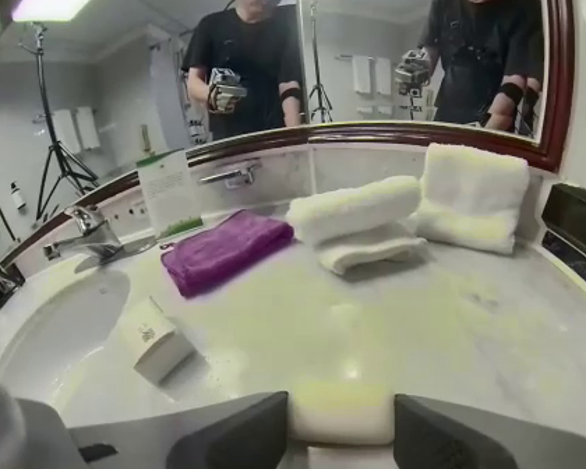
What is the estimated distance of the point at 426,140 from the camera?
0.249m

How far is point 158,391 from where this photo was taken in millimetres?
115

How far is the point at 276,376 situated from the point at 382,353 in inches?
2.74

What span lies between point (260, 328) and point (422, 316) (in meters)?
0.125

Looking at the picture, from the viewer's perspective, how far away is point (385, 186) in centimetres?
19.2

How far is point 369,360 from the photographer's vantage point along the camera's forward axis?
107 millimetres

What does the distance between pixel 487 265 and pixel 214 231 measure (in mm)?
367

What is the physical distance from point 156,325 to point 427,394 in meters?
0.184

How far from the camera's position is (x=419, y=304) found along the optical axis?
13.8cm

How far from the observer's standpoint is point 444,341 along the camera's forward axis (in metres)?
0.103

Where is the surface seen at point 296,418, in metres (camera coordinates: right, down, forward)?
(-0.003, 0.096, 0.086)

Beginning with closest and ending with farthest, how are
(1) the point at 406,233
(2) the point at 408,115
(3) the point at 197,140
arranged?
(1) the point at 406,233 → (2) the point at 408,115 → (3) the point at 197,140

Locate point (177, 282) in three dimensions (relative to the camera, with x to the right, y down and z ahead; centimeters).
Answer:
(-12.5, 4.6, 21.8)

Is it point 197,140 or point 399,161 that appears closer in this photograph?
point 399,161

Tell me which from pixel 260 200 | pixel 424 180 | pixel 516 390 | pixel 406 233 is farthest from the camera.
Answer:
pixel 260 200

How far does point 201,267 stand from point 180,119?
240.2 centimetres

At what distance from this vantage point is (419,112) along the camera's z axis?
5.979 ft

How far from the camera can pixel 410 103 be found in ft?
6.090

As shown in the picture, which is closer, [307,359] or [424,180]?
[307,359]

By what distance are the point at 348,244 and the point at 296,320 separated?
0.086 meters

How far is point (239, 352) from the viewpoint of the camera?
0.444 feet

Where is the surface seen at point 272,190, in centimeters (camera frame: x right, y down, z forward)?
(-4.1, -8.7, 43.5)

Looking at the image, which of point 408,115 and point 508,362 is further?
point 408,115
